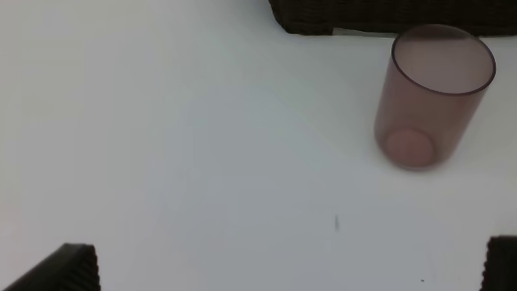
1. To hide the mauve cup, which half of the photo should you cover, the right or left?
right
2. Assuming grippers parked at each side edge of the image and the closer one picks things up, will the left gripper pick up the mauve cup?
no
